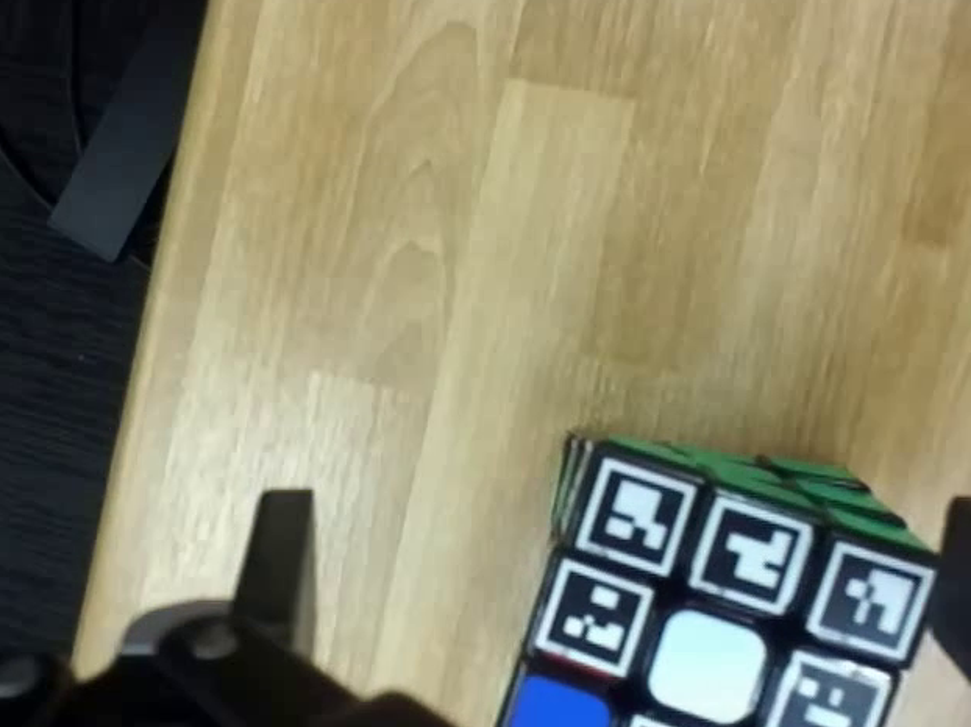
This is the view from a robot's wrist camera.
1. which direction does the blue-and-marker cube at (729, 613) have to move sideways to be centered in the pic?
Left
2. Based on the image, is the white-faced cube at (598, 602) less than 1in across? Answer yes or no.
Yes
